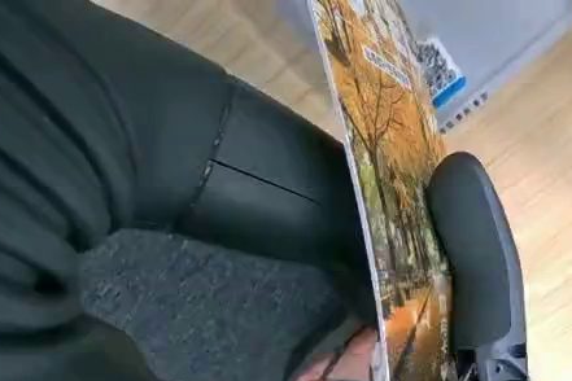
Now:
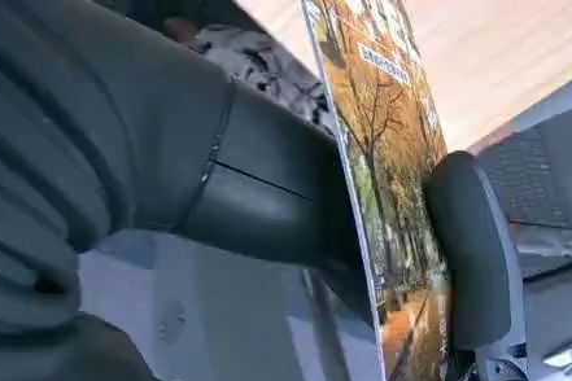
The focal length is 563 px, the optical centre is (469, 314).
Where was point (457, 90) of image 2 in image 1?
out of view
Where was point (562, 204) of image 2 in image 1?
out of view
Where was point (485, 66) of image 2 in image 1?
out of view
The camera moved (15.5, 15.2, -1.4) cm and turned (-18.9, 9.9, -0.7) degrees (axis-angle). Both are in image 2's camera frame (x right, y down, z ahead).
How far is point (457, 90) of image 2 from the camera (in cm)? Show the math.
In image 1: out of view, so can't triangulate
Depth: about 51.2 cm
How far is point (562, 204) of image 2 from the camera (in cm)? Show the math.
In image 1: out of view, so can't triangulate
Depth: about 92.4 cm
